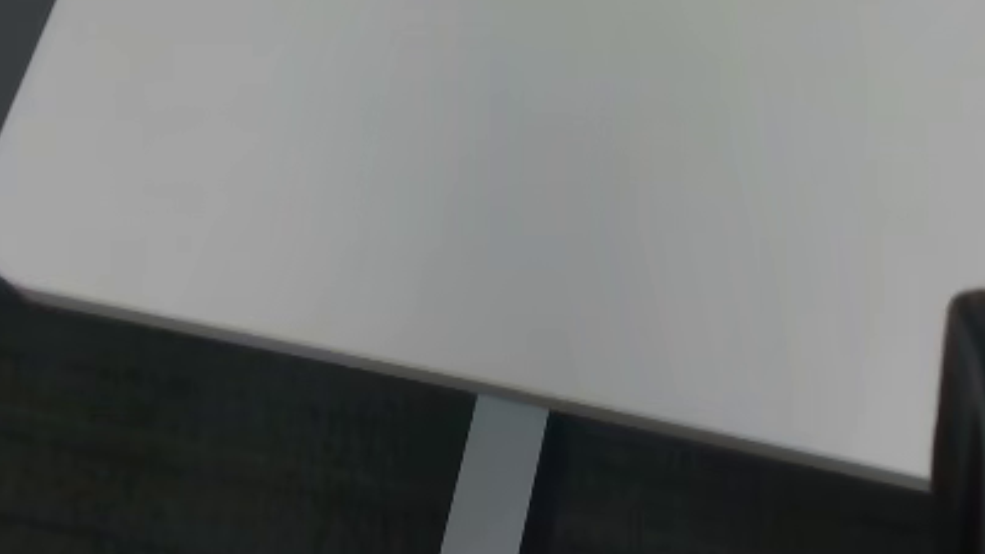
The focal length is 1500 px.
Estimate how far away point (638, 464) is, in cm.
140.1
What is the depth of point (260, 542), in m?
1.38
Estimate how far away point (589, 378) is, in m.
0.48
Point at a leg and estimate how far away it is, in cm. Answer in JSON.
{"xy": [481, 542], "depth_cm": 135.8}
